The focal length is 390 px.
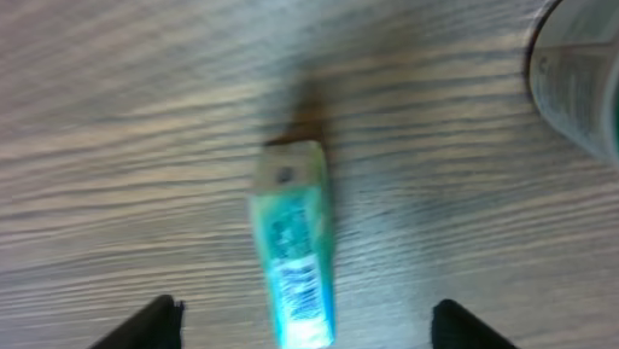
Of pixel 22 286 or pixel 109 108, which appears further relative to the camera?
pixel 22 286

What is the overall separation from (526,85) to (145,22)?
6.35 inches

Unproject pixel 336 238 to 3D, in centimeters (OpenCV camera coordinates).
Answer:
(1.4, 3.2, 19.9)

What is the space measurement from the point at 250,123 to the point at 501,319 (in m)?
0.168

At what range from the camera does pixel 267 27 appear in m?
0.161

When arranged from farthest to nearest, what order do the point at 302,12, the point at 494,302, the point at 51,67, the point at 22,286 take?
the point at 22,286
the point at 494,302
the point at 51,67
the point at 302,12

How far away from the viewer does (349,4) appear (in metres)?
0.154

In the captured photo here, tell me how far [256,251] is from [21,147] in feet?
0.422

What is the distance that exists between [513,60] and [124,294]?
9.23 inches

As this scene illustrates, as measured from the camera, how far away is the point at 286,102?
173 mm

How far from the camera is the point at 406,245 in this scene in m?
0.196

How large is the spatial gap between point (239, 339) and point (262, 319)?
0.91 inches

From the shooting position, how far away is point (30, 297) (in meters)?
0.239

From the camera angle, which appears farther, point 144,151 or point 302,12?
point 144,151

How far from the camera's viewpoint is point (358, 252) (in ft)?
0.658

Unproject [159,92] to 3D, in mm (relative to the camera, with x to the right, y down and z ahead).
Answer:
(-67, -37, 177)

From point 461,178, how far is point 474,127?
24 mm

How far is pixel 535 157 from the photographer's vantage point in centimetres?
17.0

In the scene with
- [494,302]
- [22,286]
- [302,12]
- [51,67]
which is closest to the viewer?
[302,12]

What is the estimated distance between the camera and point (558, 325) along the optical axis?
0.205m

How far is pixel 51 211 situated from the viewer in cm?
21.1

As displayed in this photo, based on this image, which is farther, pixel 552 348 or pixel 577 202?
pixel 552 348

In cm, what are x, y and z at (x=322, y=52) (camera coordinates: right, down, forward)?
(0.6, -5.1, 16.2)
